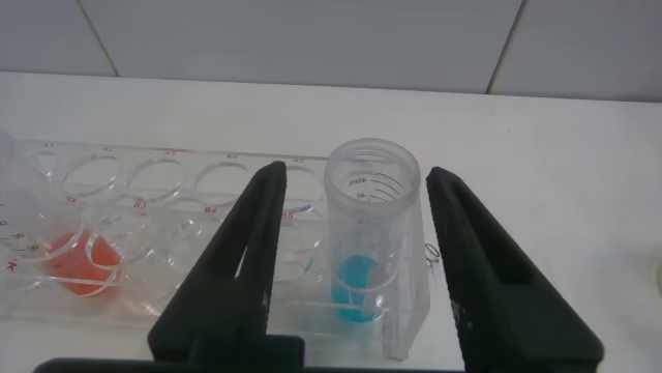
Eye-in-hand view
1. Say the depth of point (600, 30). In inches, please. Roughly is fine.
about 11 inches
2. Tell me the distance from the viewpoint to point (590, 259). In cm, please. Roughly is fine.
about 22 centimetres
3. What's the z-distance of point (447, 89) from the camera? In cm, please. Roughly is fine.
about 34 centimetres
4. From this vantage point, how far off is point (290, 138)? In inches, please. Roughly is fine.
about 12 inches
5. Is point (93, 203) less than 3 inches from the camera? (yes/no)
no
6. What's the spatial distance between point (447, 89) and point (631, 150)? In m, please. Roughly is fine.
about 0.17 metres
